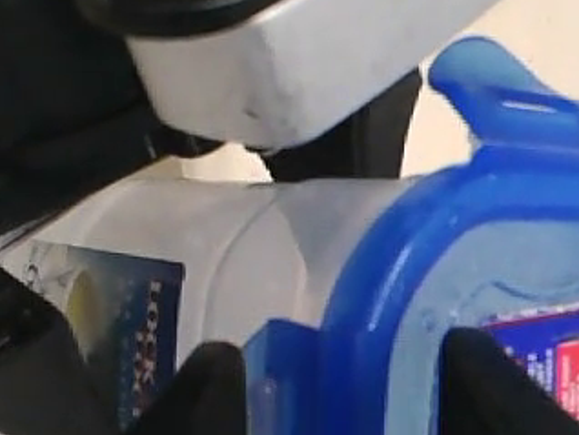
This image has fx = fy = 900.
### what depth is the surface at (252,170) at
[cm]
approx. 28.4 cm

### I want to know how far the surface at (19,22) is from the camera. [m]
approx. 0.121 m

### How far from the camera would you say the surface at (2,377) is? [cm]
approx. 15.3 cm

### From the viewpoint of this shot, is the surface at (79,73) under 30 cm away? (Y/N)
Y

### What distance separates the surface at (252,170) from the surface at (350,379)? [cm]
approx. 17.1 cm

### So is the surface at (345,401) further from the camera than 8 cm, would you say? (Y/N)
Y

